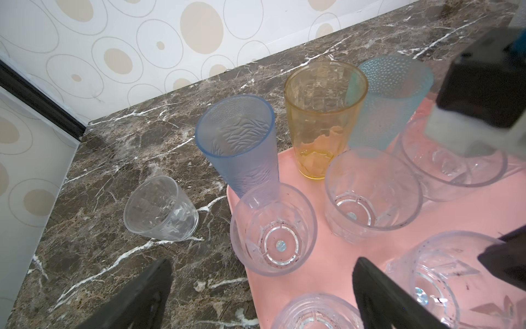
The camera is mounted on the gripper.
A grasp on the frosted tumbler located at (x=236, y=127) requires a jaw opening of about 68 mm.
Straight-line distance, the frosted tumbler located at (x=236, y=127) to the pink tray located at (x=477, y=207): 312 mm.
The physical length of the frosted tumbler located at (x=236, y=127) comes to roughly 97 mm.
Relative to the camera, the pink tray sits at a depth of 228 mm.
